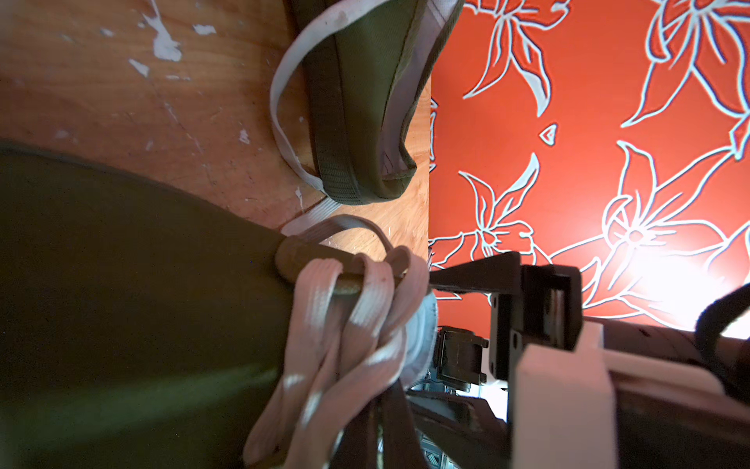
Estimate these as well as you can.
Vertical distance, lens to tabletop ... 0.12 m
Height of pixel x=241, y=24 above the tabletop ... 0.00 m
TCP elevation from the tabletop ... 0.09 m
